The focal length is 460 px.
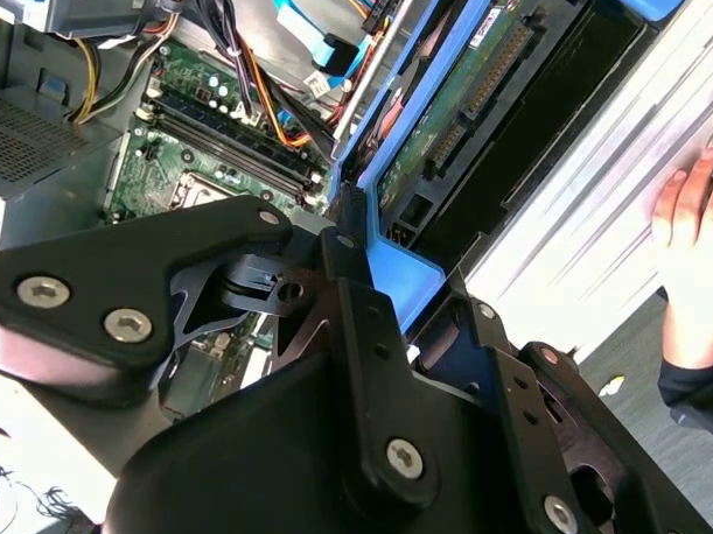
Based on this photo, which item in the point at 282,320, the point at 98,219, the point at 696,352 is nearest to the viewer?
the point at 282,320

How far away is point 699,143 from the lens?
39.6 cm

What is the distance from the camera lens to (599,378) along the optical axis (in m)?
1.640

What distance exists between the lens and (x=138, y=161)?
0.404m

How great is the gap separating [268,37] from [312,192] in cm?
12.8

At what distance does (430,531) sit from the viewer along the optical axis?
0.062 metres

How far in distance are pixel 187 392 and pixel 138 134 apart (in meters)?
0.228

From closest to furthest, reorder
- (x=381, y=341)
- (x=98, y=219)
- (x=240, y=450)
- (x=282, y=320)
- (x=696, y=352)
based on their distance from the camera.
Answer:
(x=240, y=450) < (x=381, y=341) < (x=282, y=320) < (x=98, y=219) < (x=696, y=352)

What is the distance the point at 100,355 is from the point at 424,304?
8.8cm

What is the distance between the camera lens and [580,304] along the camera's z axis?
485 millimetres

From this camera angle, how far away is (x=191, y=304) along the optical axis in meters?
0.093

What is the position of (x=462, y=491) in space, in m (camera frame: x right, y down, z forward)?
(0.016, 0.034, 0.070)

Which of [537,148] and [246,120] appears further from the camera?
[246,120]

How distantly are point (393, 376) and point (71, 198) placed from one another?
374 mm

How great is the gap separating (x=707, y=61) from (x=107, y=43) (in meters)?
0.446

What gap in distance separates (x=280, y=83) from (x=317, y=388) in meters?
0.354

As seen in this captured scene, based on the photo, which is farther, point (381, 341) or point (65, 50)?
point (65, 50)

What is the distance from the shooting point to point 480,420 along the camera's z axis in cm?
8.6

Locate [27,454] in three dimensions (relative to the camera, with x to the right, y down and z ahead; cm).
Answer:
(-4.7, 2.7, 6.5)

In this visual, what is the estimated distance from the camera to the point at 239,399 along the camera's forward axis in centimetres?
6.8

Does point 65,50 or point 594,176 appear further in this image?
point 594,176

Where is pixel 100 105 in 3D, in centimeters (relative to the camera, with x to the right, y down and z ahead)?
(-20.7, -13.1, 37.0)

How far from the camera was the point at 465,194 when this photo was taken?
133 mm
